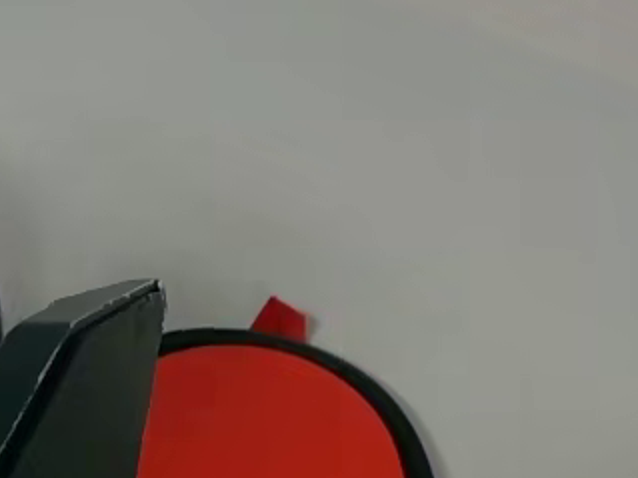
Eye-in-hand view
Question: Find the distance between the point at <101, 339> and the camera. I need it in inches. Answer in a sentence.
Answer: The camera sees the point at <101, 339> at a depth of 3.2 inches.

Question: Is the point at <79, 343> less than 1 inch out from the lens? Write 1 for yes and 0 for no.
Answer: 0

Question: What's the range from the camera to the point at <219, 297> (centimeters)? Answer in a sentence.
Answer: From the viewpoint of this photo, the point at <219, 297> is 33.2 centimeters away.

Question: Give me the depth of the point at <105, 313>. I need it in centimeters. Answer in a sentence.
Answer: From the lens, the point at <105, 313> is about 8.5 centimeters away.

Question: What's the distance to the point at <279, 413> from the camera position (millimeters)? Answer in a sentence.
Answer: From the lens, the point at <279, 413> is about 276 millimeters away.

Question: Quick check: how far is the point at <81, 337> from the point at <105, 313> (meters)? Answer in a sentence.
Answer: From the point at <81, 337> to the point at <105, 313> it is 0.008 meters.

